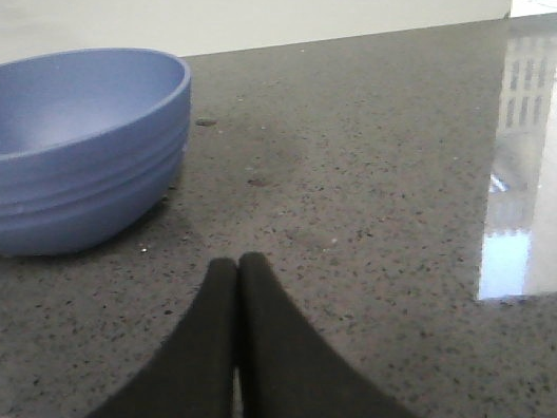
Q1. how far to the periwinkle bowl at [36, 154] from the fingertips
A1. 4.3 inches

